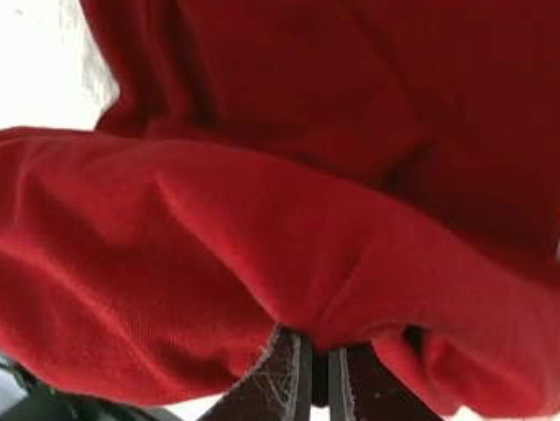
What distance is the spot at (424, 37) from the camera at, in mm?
223mm

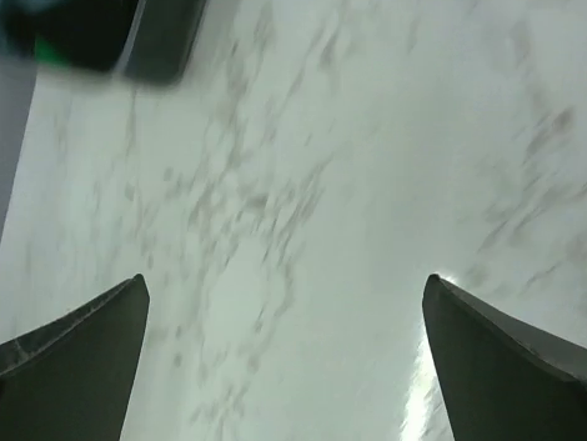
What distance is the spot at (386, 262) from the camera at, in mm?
345mm

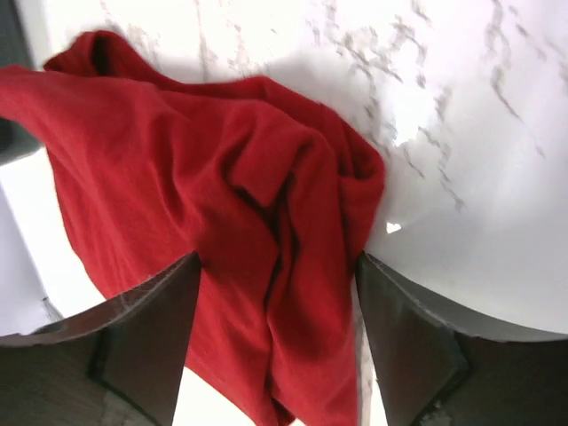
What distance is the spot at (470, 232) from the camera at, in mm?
117mm

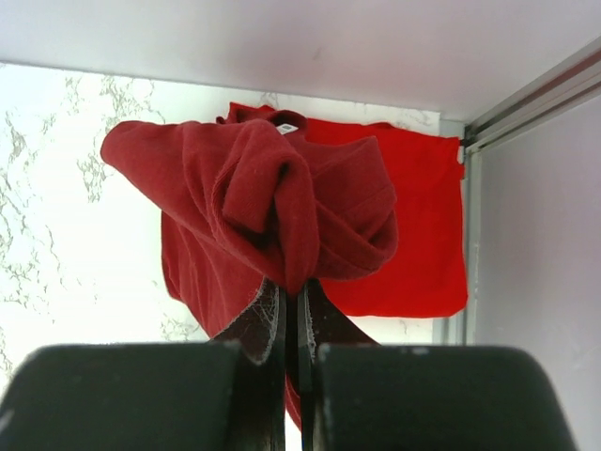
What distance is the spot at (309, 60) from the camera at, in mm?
335mm

